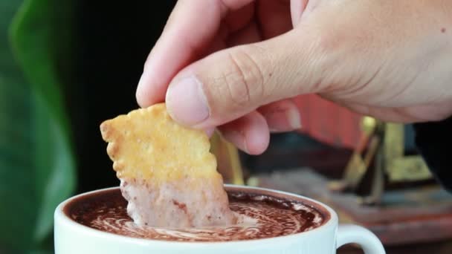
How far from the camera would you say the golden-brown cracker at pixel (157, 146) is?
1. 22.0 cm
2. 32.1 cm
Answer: 2
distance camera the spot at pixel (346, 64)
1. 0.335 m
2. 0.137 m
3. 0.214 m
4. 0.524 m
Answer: 1
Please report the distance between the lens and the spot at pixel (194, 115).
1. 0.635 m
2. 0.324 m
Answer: 2
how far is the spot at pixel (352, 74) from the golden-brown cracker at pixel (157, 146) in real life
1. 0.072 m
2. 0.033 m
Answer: 1
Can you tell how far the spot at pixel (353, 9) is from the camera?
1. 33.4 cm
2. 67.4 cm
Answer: 1
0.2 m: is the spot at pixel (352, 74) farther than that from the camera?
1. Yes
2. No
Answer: 1
